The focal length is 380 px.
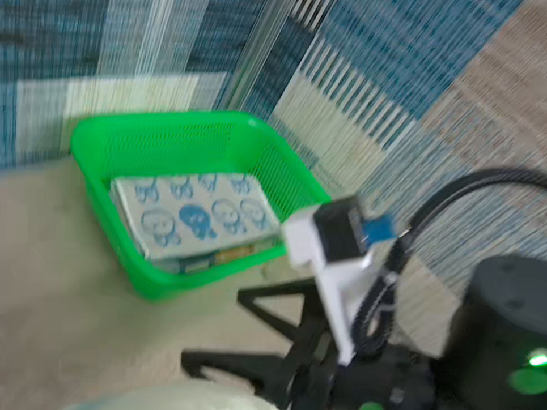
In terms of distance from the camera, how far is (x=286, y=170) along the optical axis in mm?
685

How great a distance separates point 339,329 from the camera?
24.3cm

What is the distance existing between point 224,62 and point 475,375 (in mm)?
645

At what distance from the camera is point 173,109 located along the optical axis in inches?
27.73

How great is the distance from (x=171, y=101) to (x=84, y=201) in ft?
0.85

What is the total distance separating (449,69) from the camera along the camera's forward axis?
590 millimetres

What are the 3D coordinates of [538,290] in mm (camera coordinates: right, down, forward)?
(125, 40, 209)

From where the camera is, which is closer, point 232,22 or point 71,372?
point 71,372

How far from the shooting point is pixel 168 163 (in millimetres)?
616

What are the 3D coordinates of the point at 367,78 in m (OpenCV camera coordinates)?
(0.138, -0.181, 0.655)

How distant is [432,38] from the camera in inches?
23.40

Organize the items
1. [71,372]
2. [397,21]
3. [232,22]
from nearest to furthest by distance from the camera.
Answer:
[71,372]
[397,21]
[232,22]

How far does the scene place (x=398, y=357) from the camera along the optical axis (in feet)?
0.83

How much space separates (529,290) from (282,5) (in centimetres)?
61.6

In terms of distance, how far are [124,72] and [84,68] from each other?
7.0 centimetres

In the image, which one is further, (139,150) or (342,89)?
(342,89)

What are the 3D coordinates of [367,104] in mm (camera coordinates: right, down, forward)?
(140, -147, 664)

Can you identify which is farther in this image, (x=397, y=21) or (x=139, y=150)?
(x=397, y=21)

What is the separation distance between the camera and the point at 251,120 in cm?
69.4

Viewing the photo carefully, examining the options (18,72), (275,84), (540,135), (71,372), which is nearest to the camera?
(71,372)

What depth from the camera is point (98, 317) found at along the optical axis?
408 mm

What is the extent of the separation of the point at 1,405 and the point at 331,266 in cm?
32.5

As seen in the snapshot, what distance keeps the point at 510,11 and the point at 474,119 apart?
120 millimetres
